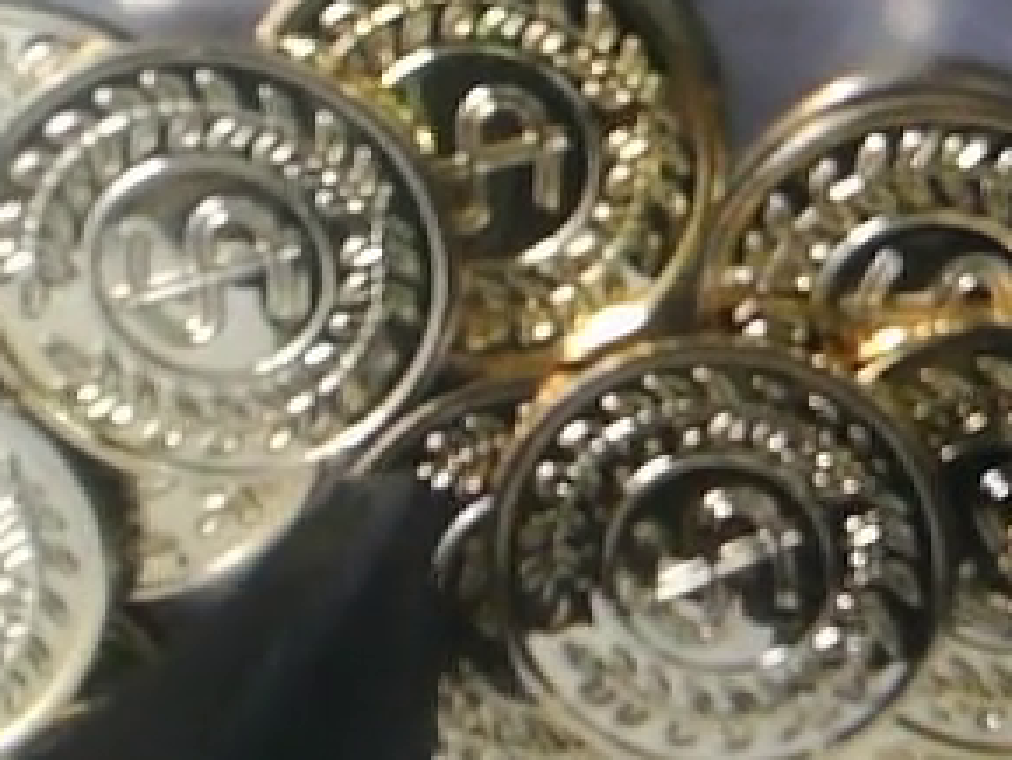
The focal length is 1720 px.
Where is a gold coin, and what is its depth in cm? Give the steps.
Position in the image: (905, 208)
Edge pixels: (933, 82), (941, 327)
Size in pixels = sqrt((941 - 933)**2 + (327 - 82)**2) = 245 px
Actual size ~ 1.8 cm
Distance = focal length * actual size / size in pixels = 1720 * 1.8 / 245 = 12.6 cm
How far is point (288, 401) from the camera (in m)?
0.125
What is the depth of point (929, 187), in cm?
12.0
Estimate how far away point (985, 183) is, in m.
0.120
